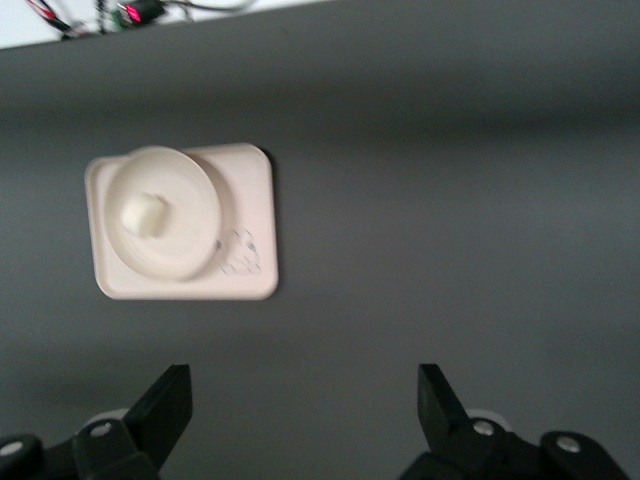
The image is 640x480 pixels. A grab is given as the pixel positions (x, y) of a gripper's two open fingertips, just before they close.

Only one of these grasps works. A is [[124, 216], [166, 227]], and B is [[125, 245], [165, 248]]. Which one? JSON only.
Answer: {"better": "A", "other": "misses"}

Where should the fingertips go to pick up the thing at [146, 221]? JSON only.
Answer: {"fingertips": [[123, 206], [170, 217]]}

